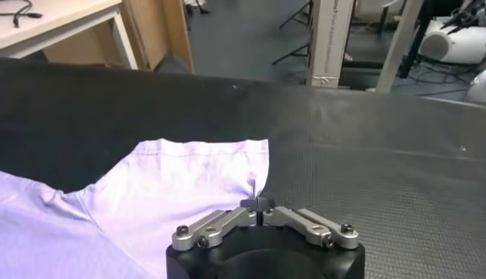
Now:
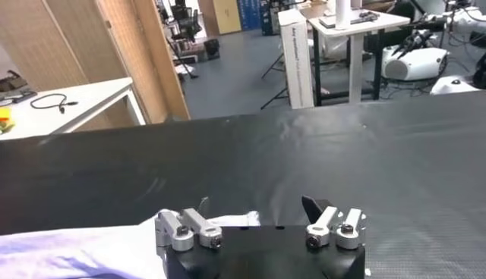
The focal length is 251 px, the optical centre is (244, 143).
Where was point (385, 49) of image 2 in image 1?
[432, 19]
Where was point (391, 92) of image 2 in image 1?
[422, 72]
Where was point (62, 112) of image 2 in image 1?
[16, 25]
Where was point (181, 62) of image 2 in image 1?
out of view
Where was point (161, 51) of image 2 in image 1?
out of view
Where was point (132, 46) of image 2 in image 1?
out of view
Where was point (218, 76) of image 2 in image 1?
[231, 16]
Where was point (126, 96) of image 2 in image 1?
[112, 20]
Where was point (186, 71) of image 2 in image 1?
[196, 3]
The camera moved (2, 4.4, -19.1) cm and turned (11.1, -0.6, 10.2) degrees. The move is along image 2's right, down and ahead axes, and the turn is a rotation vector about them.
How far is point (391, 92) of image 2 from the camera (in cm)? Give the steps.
In image 1: (422, 72)
Lens distortion: small
Without the rotation = (422, 72) rotated by (-11.1, 0.6, -10.2) degrees = (407, 93)
Parallax in x = 407 - 391 = 16 px
Pixels from centre = 407 - 244 = 163 px
Depth = (focal length × move right - pixels from centre × move ahead) / parallax = (251 × 2 - 163 × (-19.1)) / 16 = (502 - (-3113.3)) / 16 = 3615.3 / 16 = 226.0 cm
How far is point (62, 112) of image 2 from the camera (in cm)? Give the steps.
In image 1: (16, 25)
Lens distortion: small
Without the rotation = (16, 25) rotated by (-11.1, 0.6, -10.2) degrees = (21, 119)
Parallax in x = 21 - 62 = -41 px
Pixels from centre = 21 - 244 = -223 px
Depth = (focal length × move right - pixels from centre × move ahead) / parallax = (251 × 2 - (-223) × (-19.1)) / (-41) = (502 - 4259.3) / (-41) = -3757.3 / (-41) = 91.6 cm
